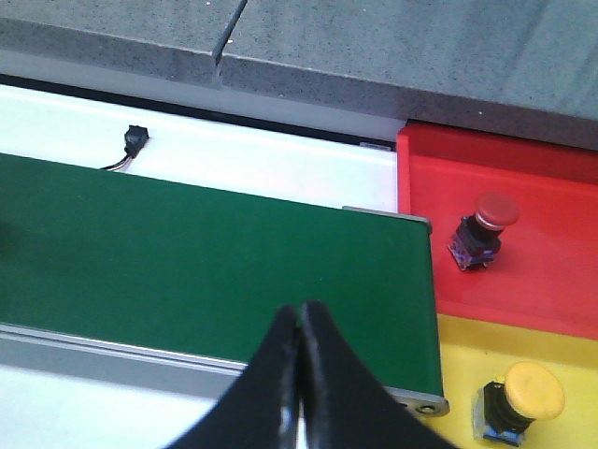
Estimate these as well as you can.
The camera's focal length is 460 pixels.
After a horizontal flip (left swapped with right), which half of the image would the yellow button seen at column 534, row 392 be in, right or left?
left
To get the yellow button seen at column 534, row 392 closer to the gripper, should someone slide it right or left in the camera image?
left
